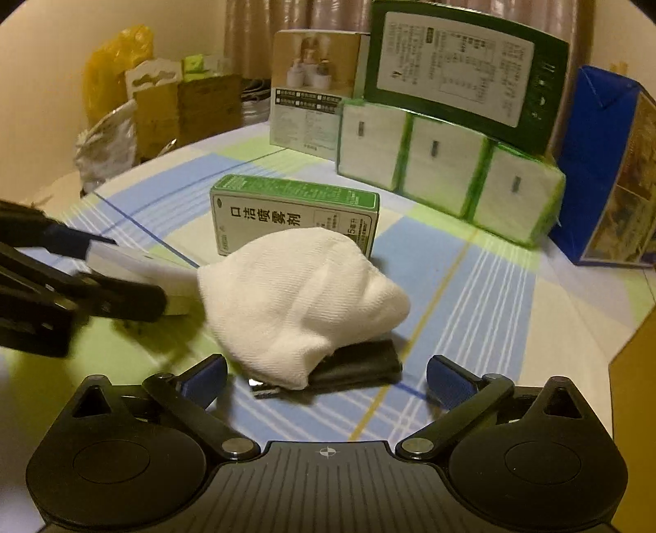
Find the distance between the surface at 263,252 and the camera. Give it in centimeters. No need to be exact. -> 16 centimeters.
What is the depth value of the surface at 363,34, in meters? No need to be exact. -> 0.27 meters.
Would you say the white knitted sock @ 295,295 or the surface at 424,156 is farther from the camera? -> The surface at 424,156.
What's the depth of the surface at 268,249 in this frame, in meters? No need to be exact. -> 0.16 meters.
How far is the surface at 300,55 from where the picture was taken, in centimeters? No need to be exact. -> 32 centimeters.
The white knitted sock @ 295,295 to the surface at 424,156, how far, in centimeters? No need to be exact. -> 23 centimeters.
